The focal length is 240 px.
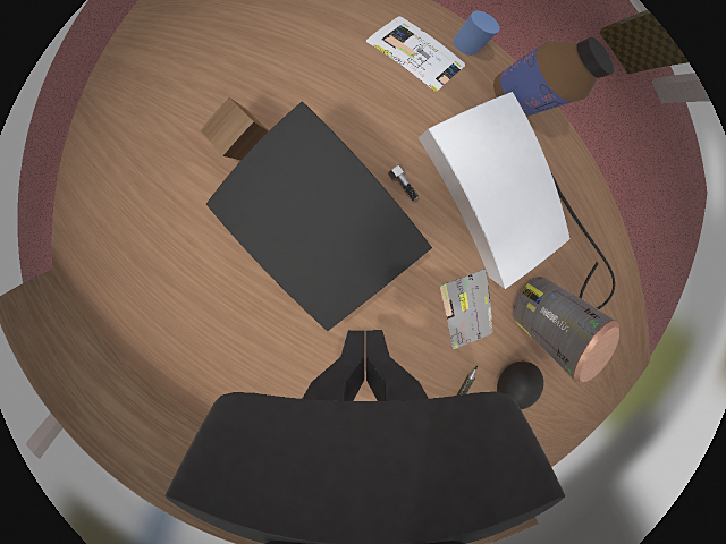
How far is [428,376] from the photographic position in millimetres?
272

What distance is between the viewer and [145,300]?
0.23 m

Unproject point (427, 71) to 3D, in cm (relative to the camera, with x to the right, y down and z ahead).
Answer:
(6.0, -18.7, 16.5)

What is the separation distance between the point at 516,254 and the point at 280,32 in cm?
31.8

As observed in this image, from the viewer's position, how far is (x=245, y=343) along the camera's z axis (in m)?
0.25

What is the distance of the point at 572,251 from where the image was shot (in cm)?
22.5

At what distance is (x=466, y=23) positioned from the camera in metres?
0.12

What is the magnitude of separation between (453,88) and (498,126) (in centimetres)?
6.2

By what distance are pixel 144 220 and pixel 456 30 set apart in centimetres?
40.7

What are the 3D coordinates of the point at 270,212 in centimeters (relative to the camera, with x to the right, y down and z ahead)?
(-6.2, -4.0, 15.1)

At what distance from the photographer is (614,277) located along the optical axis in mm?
235

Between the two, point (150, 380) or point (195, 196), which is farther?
point (150, 380)

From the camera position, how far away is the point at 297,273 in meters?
0.17

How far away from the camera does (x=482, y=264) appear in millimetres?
227

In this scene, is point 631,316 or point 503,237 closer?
point 503,237

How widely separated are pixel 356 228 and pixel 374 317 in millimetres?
116

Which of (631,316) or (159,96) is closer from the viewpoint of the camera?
(159,96)
